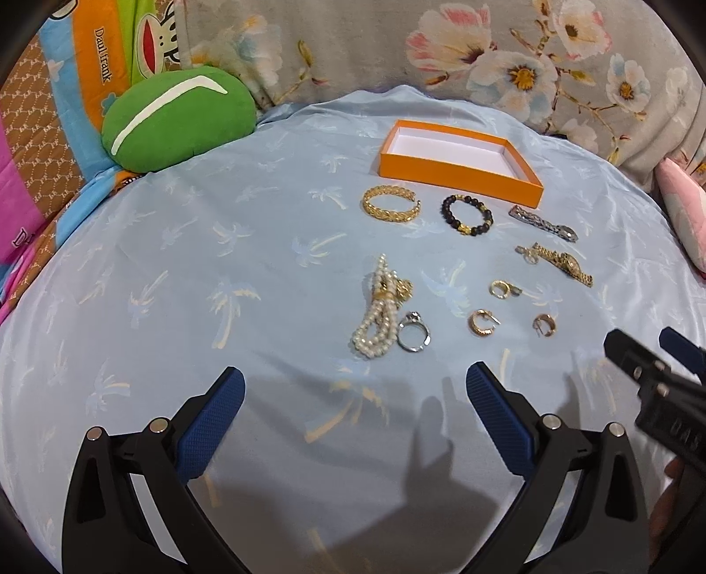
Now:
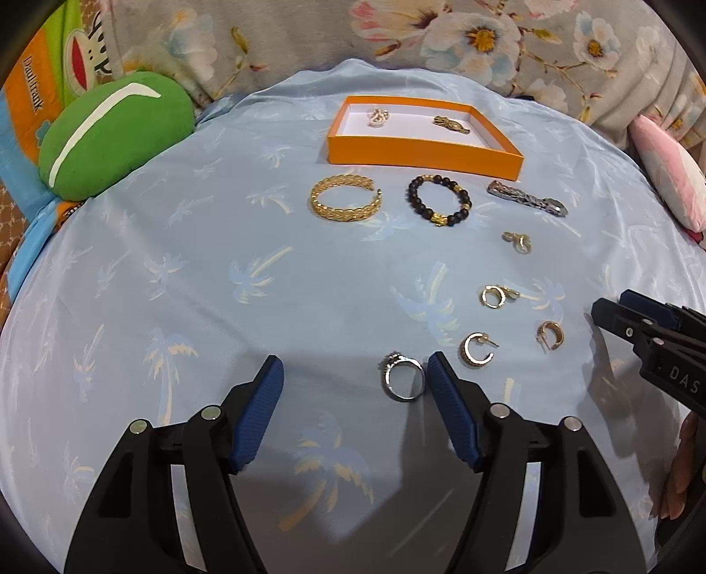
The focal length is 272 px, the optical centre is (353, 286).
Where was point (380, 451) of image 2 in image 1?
[399, 382]
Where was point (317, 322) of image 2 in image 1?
[362, 287]
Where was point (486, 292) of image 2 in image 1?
[495, 285]
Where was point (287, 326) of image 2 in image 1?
[338, 286]
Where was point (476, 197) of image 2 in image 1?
[498, 217]
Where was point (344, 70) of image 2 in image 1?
[397, 95]
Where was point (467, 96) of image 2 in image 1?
[503, 131]
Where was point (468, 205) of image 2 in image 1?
[490, 222]
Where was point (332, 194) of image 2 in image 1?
[380, 200]
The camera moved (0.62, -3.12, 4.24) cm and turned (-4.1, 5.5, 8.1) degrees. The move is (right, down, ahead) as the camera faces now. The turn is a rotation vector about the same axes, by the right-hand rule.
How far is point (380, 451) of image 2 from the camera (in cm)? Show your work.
In image 1: (399, 382)
Lens distortion: too large to triangulate
Depth ≈ 9.9 cm
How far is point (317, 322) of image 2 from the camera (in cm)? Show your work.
In image 1: (362, 287)
Lens distortion: small
Corrected for the turn = (362, 287) rotated by (4.1, -5.5, -8.1) degrees = (335, 268)
Disparity in y = 268 − 322 = -54 px
Pixels from centre = 268 − 286 = -18 px
Depth = (focal length × move down − pixels from centre × move ahead) / disparity = (272 × (-3.12) − (-18) × 4.24) / (-54) = (-848.64 − (-76.32)) / (-54) = -772.32 / (-54) = 14.3 cm
